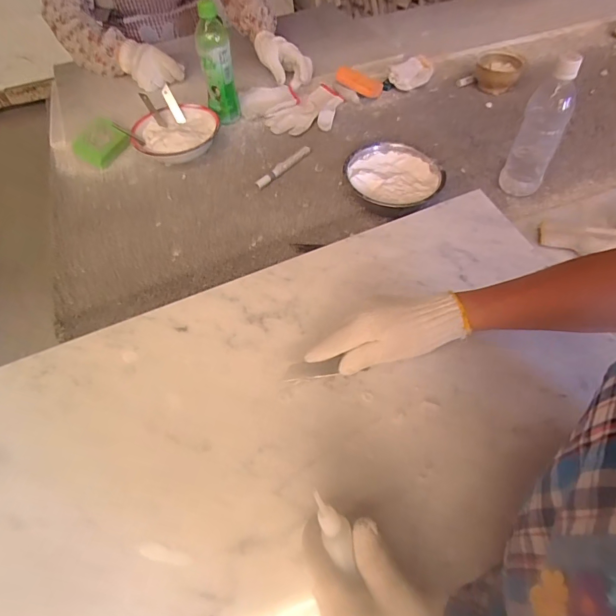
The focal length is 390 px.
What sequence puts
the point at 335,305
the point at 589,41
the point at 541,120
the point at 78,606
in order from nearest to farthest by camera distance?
the point at 78,606
the point at 335,305
the point at 541,120
the point at 589,41

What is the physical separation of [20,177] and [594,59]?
2163mm

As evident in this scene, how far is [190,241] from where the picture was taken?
0.636 m

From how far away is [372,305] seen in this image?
0.409 metres

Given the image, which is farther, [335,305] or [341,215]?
[341,215]

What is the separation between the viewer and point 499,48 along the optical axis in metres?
0.968

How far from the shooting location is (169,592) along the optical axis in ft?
1.135

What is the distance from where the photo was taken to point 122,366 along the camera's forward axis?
446 mm

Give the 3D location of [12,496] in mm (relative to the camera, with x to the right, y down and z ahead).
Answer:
(-290, 185, 382)

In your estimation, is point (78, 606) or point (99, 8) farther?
point (99, 8)

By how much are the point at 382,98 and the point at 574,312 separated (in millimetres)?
699

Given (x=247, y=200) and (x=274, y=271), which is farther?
(x=247, y=200)

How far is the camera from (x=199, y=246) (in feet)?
2.064

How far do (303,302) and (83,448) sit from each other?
0.949ft

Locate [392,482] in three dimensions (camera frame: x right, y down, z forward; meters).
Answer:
(0.085, 0.176, 0.393)

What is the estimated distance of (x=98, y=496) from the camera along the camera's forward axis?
14.92 inches

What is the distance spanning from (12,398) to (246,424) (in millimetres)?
259

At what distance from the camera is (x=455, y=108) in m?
0.827

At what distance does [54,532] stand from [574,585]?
414 millimetres

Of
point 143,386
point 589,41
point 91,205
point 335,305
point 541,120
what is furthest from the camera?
point 589,41

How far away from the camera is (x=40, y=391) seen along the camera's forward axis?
0.431 m

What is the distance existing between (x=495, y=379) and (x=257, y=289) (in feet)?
0.993

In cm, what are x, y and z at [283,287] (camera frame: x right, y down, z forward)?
(-3.2, -2.7, 50.7)
